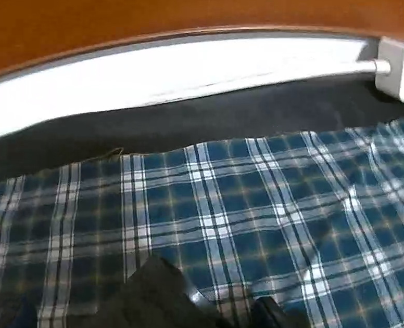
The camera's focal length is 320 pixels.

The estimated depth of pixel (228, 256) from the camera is 14.5 centimetres.
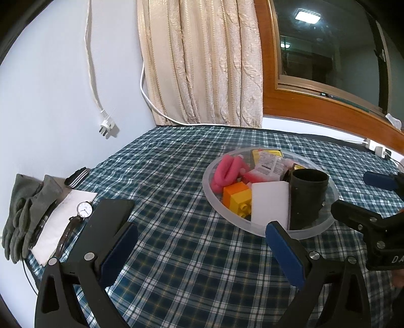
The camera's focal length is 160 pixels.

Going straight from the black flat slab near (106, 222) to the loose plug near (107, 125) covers 29.6 centimetres.
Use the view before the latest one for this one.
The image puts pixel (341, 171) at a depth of 18.7 centimetres.
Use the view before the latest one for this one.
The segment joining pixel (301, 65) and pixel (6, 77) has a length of 21.6 centimetres.
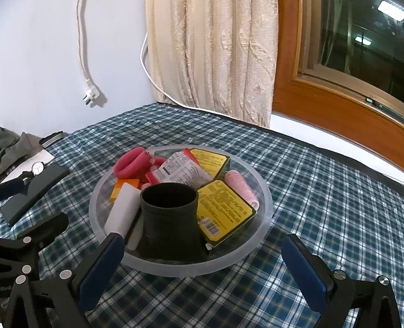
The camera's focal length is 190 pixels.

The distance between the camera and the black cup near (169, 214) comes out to 13.7 centimetres.
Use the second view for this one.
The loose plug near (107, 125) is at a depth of 35.5 centimetres.
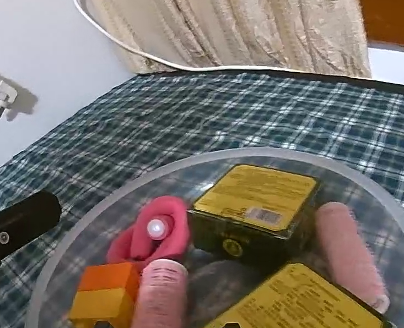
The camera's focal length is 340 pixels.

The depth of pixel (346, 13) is 39.4 centimetres.
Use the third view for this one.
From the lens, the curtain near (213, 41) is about 44.8 centimetres away.
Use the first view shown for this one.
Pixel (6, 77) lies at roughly 19.0 centimetres from the camera.
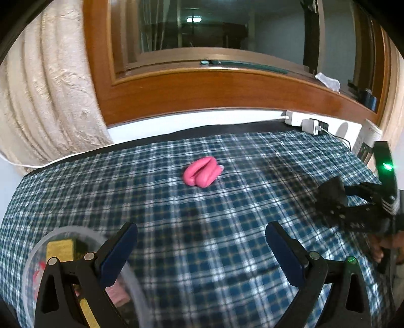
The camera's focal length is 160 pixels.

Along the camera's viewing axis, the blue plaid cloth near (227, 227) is 18.4 centimetres out.
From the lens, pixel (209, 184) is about 23.0 centimetres away.
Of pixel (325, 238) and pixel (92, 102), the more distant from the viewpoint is pixel (92, 102).
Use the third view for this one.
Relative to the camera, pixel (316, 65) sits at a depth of 44.7 centimetres.
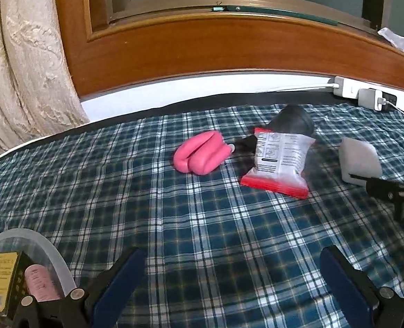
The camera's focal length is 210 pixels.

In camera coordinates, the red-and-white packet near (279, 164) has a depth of 18.0 centimetres.
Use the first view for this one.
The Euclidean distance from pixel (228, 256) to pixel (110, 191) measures 7.6 centimetres.
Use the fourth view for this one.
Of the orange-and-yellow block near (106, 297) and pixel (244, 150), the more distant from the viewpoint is pixel (244, 150).
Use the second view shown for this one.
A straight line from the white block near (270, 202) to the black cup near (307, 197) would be 4.2 centimetres long.
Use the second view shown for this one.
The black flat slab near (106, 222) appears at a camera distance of 18.6 centimetres.
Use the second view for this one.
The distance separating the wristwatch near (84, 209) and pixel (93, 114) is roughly 27.3 centimetres.
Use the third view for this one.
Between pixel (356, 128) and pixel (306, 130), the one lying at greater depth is pixel (306, 130).
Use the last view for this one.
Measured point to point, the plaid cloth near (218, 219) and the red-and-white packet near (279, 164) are 7.2 centimetres apart.
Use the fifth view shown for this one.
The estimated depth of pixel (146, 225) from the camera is 18.6 centimetres.
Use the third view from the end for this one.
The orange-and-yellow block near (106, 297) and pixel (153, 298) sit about 2.5 centimetres from each other.
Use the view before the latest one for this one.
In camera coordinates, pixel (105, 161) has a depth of 29.3 centimetres.
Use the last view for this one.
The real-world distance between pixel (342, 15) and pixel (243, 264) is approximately 57.9 centimetres.
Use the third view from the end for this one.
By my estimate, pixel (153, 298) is 16.6 centimetres from the camera.
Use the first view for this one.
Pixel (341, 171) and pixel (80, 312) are 16.5 centimetres apart.
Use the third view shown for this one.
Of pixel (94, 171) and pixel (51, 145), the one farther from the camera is pixel (51, 145).
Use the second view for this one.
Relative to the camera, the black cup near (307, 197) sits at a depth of 13.7 centimetres.
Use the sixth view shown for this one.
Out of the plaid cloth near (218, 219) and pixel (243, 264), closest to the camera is pixel (243, 264).
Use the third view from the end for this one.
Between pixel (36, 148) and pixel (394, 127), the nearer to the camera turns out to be pixel (394, 127).
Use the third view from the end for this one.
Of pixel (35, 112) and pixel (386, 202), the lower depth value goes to pixel (386, 202).
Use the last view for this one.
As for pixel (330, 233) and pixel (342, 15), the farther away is pixel (342, 15).
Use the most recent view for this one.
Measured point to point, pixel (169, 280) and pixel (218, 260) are 3.8 centimetres apart.
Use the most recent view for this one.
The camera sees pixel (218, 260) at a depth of 14.2 centimetres.
